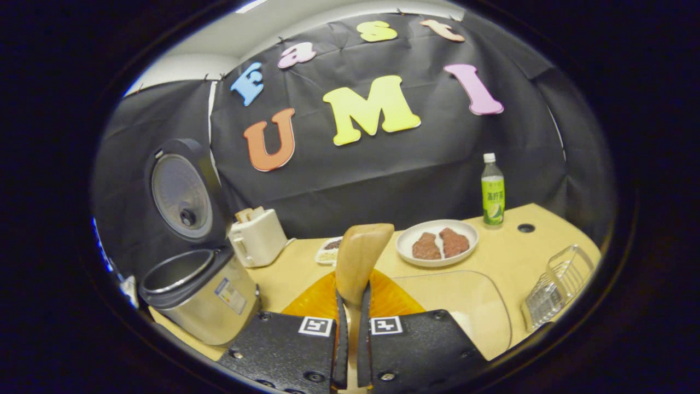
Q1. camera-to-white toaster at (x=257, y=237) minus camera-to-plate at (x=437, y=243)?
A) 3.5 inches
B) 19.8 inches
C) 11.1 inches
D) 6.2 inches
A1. A

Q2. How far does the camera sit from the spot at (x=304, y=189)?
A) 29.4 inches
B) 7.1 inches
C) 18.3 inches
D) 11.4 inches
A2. A

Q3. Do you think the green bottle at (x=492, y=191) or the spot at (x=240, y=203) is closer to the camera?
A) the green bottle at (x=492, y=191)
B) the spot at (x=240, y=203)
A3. A

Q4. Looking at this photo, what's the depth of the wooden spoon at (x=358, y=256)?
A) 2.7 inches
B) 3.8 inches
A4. B

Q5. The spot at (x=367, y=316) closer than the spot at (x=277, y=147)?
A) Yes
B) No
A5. A

